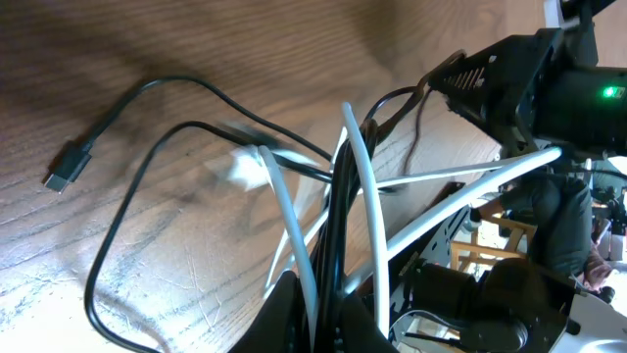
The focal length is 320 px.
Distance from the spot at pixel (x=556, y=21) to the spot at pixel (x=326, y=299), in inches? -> Looks like 11.3 in.
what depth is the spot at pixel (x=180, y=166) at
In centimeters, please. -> It's 19.8 cm away.
